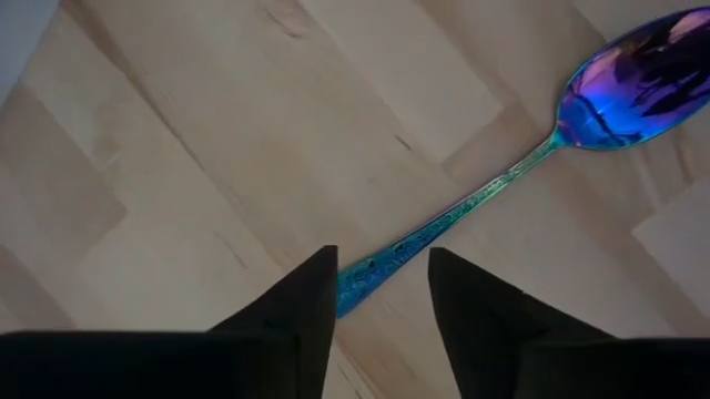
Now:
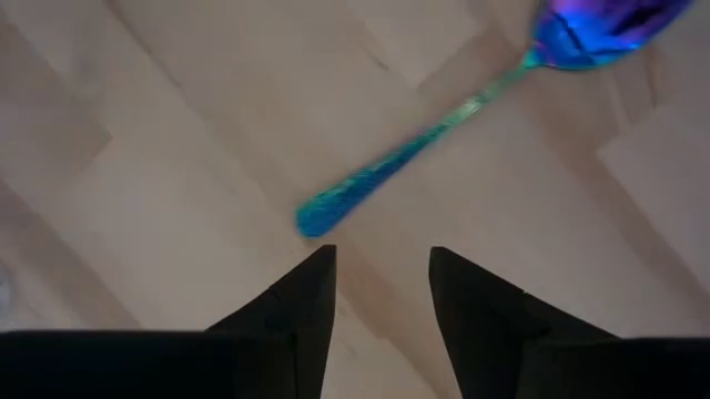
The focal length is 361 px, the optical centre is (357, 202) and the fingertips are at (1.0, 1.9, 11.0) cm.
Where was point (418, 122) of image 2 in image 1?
[444, 202]
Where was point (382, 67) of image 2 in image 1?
[406, 147]
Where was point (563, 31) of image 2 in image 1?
[589, 113]
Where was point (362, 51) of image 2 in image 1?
[385, 130]
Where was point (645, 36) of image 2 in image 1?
[675, 119]
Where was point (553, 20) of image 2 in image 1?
[578, 103]
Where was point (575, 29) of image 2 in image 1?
[601, 112]
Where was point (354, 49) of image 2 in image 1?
[377, 128]
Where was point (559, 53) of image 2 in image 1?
[586, 134]
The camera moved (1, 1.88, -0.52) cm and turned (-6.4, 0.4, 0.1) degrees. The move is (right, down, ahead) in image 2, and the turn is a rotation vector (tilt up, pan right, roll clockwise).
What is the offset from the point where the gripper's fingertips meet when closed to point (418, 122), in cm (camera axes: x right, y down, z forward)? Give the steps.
In image 1: (444, 202)
Lens distortion: small
Corrected for the turn = (444, 202) rotated by (6.4, -0.4, -0.1) degrees = (442, 161)
Disparity in y = 161 - 122 = 39 px
Pixels from centre = 161 - 202 = -41 px
Depth = (focal length * move down - pixels from centre * move ahead) / disparity = (361 * 1.88 - (-41) * (-0.52)) / 39 = (678.68 - 21.32) / 39 = 657.36 / 39 = 16.9 cm
Right of the camera = (x - centre x) * depth / focal length = (418 - 357) * 16.9 / 361 = 2.9 cm
Down from the camera = (y - centre y) * depth / focal length = (122 - 202) * 16.9 / 361 = -3.7 cm
Offset = (right, down, depth) - fingertips = (2.9, -3.7, 16.9) - (1.0, 1.9, 11.0) = (1.9, -5.6, 5.9) cm
If I closed now, would that point be between the fingertips? no
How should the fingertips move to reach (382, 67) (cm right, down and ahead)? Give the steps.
In image 1: (406, 147)
Lens distortion: small
Corrected for the turn = (406, 147) rotated by (6.4, -0.4, -0.1) degrees = (404, 105)
Disparity in y = 105 - 67 = 38 px
Pixels from centre = 105 - 202 = -97 px
Depth = (focal length * move down - pixels from centre * move ahead) / disparity = (361 * 1.88 - (-97) * (-0.52)) / 38 = (678.68 - 50.44) / 38 = 628.24 / 38 = 16.5 cm
Right of the camera = (x - centre x) * depth / focal length = (382 - 357) * 16.5 / 361 = 1.1 cm
Down from the camera = (y - centre y) * depth / focal length = (67 - 202) * 16.5 / 361 = -6.2 cm
Offset = (right, down, depth) - fingertips = (1.1, -6.2, 16.5) - (1.0, 1.9, 11.0) = (0.1, -8.1, 5.5) cm
If I closed now, would that point be between the fingertips? no
